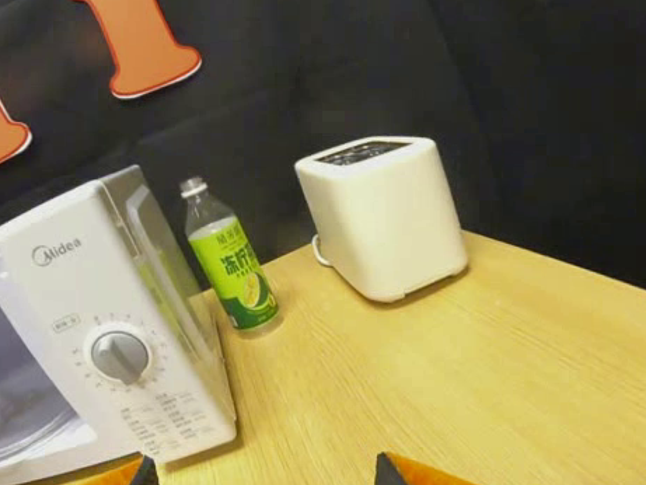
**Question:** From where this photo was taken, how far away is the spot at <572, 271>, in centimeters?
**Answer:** 37.0

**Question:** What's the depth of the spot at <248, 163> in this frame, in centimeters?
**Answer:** 71.2

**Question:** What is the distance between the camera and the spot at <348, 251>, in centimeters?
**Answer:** 44.5

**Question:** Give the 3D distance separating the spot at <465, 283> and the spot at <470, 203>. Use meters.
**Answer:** 0.483

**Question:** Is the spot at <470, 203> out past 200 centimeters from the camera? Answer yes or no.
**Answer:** No.

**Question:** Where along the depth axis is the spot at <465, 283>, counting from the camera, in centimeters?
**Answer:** 42.4

